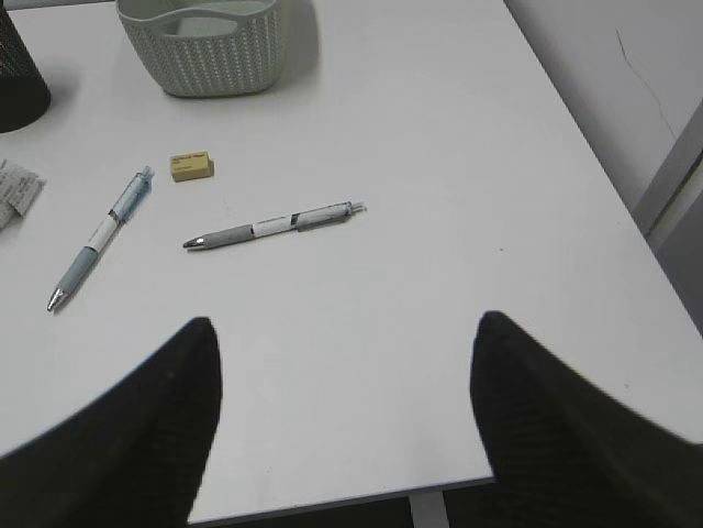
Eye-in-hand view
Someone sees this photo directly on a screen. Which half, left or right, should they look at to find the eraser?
left
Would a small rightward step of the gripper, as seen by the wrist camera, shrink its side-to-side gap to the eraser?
no
